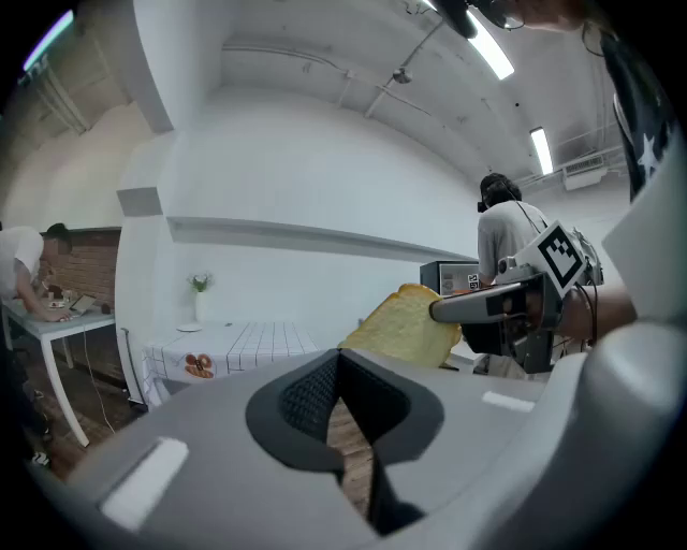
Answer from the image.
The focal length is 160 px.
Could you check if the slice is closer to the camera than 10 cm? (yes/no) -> No
